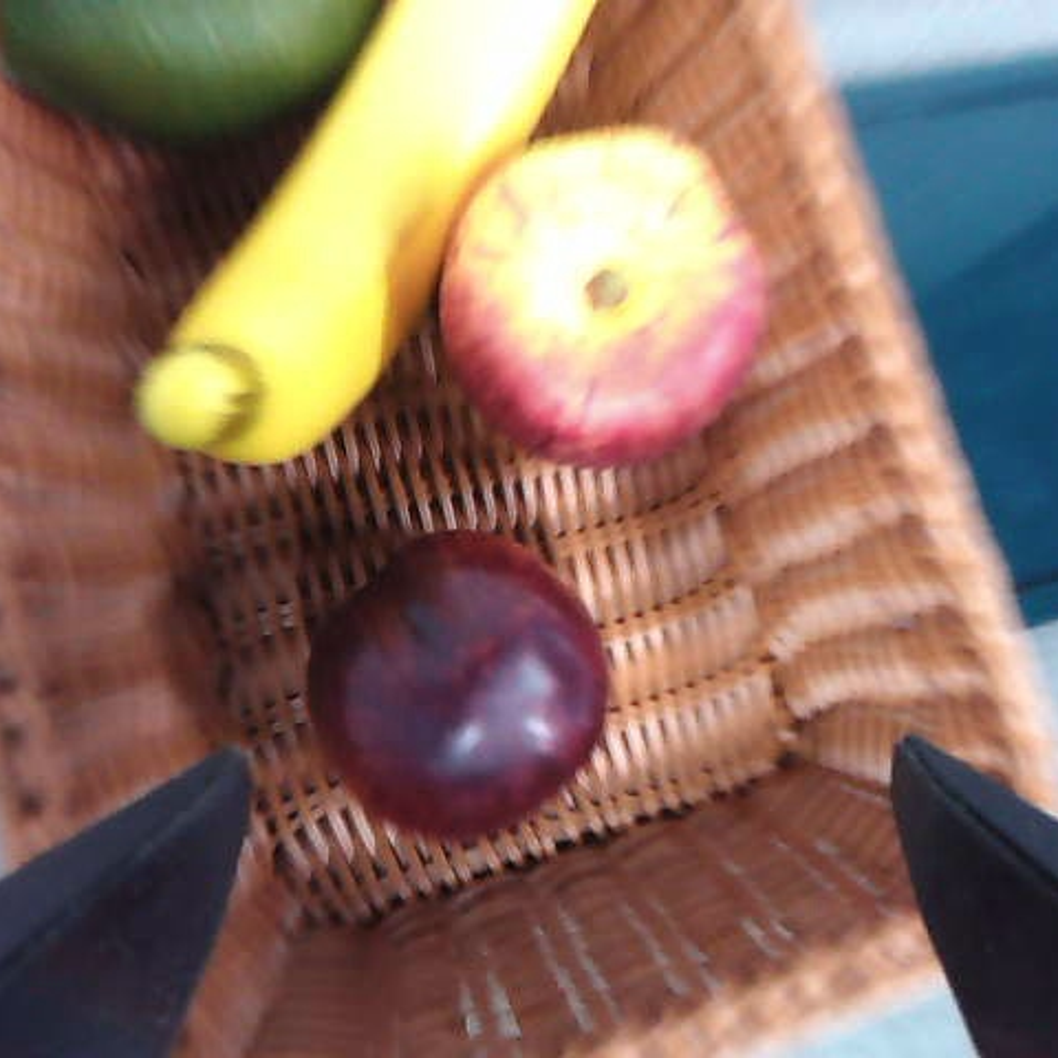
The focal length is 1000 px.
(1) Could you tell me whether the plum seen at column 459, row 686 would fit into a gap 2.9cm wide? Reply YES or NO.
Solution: NO.
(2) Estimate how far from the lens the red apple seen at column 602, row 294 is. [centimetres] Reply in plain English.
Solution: The camera is 19.6cm from the red apple seen at column 602, row 294.
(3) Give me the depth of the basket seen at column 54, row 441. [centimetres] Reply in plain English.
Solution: Approximately 20.0cm.
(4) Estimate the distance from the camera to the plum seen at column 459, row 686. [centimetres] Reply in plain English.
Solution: Looks like 18.4cm.
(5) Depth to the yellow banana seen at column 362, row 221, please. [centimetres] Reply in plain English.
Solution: Roughly 20.6cm.
